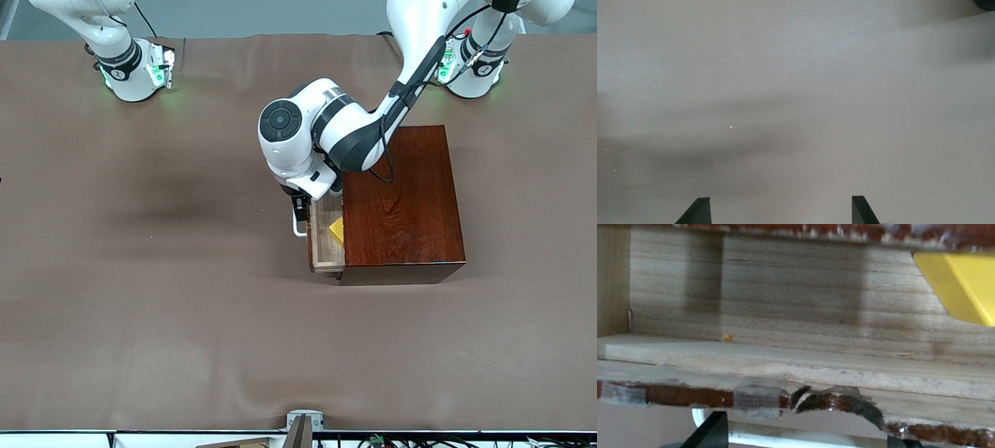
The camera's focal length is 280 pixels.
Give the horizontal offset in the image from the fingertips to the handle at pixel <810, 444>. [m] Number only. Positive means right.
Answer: +0.001
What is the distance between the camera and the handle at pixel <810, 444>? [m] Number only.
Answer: 0.157
